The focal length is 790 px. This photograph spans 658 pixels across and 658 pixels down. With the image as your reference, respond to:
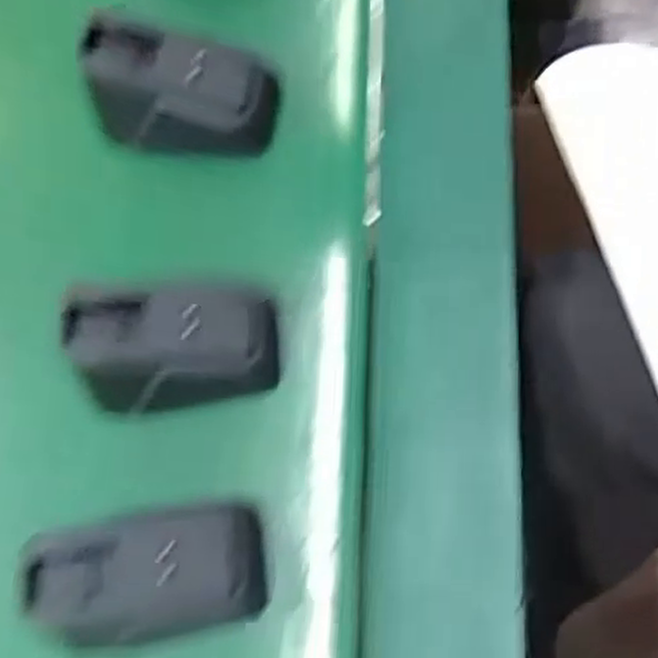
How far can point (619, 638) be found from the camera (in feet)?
2.852

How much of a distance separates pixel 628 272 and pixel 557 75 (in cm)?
7.8

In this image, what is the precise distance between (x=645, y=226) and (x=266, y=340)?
0.145 metres

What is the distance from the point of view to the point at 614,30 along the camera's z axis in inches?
31.36

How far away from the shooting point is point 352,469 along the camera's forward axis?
0.957 feet

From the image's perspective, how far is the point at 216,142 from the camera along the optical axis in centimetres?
33.3

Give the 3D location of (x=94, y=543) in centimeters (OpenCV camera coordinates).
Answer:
(-6.9, 6.8, 27.0)

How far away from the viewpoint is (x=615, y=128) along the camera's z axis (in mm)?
279

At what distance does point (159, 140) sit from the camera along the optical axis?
1.109ft

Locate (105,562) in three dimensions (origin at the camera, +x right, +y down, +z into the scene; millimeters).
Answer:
(-66, 73, 266)

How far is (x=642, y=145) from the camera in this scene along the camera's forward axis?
27.7cm

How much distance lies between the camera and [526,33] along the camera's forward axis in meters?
0.796

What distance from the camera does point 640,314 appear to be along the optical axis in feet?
0.874

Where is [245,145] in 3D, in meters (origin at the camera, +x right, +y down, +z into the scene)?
(-0.029, -0.073, 0.334)
